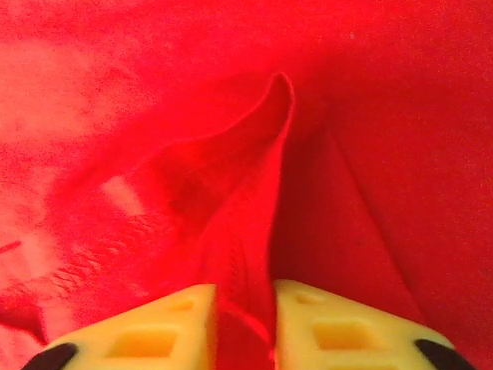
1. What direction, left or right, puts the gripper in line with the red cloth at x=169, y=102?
left
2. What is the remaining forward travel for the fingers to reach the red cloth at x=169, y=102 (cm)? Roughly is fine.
3
